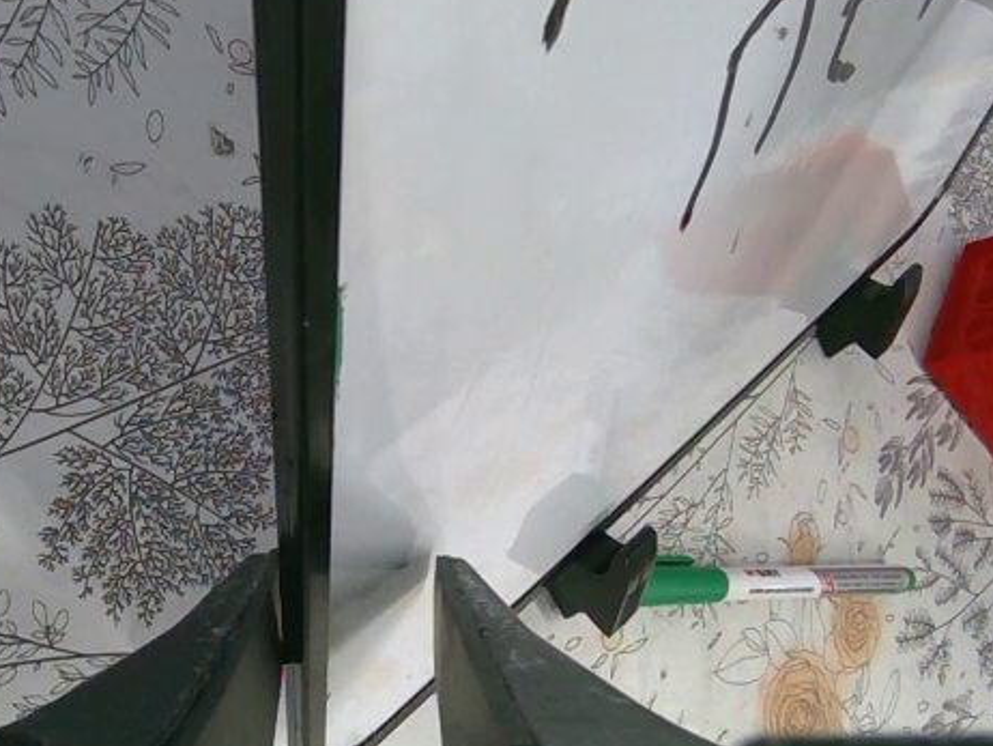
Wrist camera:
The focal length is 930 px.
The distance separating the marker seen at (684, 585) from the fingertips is 14.6 centimeters.
